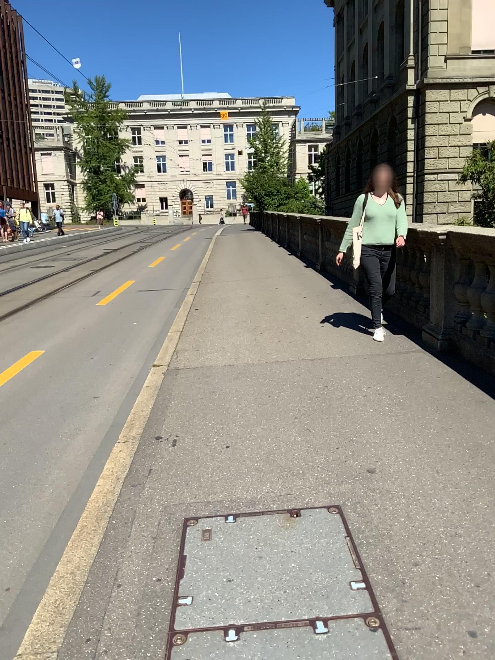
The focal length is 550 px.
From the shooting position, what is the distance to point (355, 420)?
11.7 feet

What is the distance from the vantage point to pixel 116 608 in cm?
200

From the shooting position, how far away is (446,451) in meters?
3.04

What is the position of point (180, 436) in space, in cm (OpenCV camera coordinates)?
(-43, 68, 349)

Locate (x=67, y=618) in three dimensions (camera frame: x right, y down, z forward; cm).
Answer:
(-65, 104, 196)

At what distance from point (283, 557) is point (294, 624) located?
0.38 meters

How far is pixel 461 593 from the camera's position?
76.8 inches

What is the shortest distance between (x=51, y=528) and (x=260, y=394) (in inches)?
74.5

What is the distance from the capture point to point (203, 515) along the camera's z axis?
2.54 meters

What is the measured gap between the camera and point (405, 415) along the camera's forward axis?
359 cm

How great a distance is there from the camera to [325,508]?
8.31 feet

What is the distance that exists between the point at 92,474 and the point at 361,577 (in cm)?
167

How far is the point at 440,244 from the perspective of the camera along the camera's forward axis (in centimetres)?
477

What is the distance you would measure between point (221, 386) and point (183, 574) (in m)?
2.30

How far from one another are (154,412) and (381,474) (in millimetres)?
1754

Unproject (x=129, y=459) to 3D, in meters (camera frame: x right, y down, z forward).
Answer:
(-0.70, 0.77, 3.22)

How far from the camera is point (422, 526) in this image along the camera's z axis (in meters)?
2.36

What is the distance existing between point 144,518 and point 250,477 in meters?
0.59
